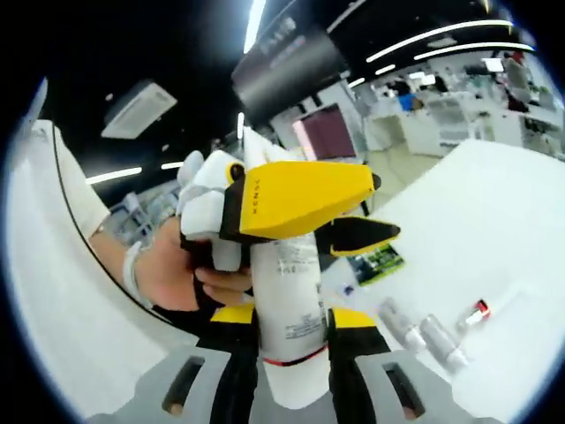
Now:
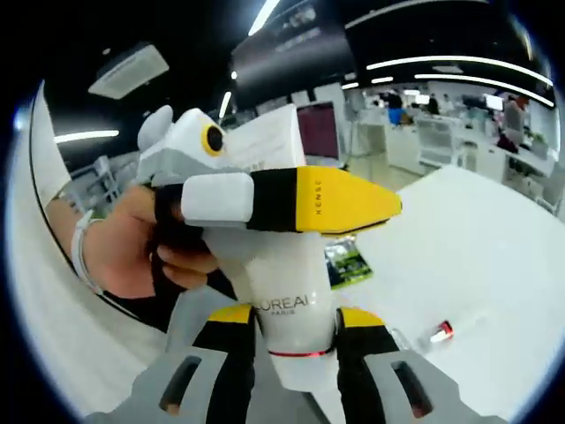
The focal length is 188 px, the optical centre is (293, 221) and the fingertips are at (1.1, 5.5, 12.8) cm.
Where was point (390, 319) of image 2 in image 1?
[425, 305]
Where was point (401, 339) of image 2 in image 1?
[437, 325]
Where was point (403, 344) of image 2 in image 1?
[438, 330]
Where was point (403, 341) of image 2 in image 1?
[439, 327]
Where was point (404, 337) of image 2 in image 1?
[439, 323]
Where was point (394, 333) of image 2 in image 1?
[429, 320]
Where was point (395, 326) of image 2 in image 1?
[431, 312]
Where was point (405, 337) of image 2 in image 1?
[440, 323]
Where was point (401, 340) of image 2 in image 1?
[437, 326]
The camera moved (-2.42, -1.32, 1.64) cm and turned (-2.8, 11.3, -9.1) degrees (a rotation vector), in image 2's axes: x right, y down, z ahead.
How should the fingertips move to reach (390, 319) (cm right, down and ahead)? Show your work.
Same point in image 1: (425, 305)
Lens distortion: too large to triangulate
Depth ~ 28.4 cm
Right of the camera ~ 18.2 cm
Down from the camera ~ 18.4 cm
From the fingertips = (right, down, depth) - fingertips = (18.2, 18.4, 28.4) - (1.1, 5.5, 12.8) = (17.1, 12.9, 15.6) cm
Would the fingertips close on that exact spot? no
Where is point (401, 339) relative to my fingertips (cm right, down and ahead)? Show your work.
Same point in image 1: (437, 325)
Lens distortion: too large to triangulate
Depth ~ 22.5 cm
Right of the camera ~ 17.6 cm
Down from the camera ~ 19.4 cm
From the fingertips = (right, down, depth) - fingertips = (17.6, 19.4, 22.5) - (1.1, 5.5, 12.8) = (16.5, 13.9, 9.7) cm
Would the fingertips close on that exact spot? no
